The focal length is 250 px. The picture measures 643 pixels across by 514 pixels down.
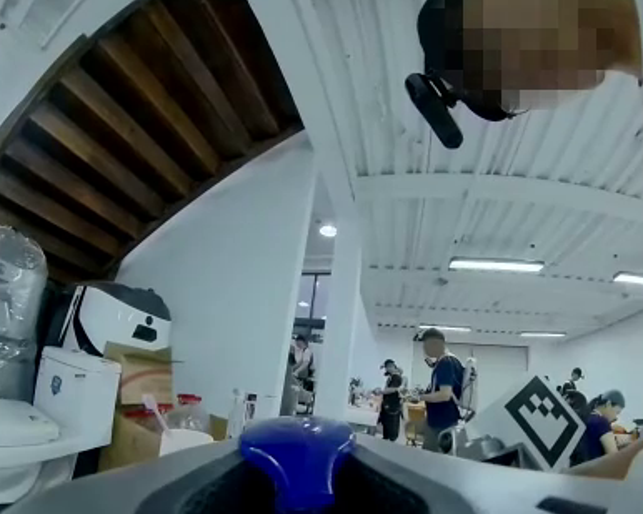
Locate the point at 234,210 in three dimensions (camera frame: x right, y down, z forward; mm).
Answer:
(-629, -356, 1793)

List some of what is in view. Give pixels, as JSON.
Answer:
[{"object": "soap dispenser", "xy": [297, 473]}]

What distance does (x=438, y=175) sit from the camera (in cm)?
222.0

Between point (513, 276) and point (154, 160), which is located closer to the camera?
point (154, 160)

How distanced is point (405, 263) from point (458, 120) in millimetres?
2347

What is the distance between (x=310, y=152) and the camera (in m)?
1.92

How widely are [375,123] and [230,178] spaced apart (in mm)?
1210

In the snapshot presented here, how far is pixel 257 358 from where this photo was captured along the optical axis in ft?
3.98

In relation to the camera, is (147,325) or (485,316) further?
(485,316)

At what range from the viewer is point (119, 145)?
4.363 feet

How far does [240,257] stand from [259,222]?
10.81 inches

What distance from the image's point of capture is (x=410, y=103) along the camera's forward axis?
67.40 inches

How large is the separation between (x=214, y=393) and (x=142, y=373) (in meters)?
0.43

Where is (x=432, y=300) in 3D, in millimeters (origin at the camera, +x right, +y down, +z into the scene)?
(2164, 780, 4687)

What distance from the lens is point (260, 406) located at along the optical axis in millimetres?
1081

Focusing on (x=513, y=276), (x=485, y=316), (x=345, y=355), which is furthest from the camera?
(x=485, y=316)

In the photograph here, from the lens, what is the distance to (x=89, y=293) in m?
0.98

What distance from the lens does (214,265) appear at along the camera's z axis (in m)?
1.58
